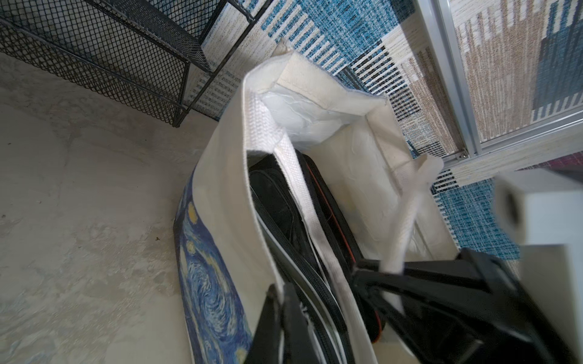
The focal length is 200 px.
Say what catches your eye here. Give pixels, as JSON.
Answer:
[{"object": "white boxy block", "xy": [542, 214]}, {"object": "cream-white canvas bag", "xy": [226, 189]}]

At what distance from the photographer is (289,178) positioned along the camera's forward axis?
0.18 m

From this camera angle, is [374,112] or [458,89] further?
[458,89]

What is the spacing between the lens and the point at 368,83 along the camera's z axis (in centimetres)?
42.5

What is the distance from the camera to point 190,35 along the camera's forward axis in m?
0.31

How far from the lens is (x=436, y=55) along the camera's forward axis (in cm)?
33.9

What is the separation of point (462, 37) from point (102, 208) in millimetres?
595

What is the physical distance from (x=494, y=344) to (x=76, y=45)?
537 millimetres

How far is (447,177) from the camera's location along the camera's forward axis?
0.71 m

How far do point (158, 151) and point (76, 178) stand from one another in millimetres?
102

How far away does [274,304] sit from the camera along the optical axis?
0.08 metres

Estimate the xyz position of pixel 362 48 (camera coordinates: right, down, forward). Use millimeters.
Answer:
(143, -216, 363)

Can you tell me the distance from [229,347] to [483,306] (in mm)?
175

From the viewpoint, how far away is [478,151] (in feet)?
2.01

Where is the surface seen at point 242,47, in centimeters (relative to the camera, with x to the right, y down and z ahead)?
(-7.1, -21.5, 35.9)

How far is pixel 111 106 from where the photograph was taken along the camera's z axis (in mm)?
301

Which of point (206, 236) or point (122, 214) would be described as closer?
point (206, 236)

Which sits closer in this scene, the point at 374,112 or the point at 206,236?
the point at 206,236
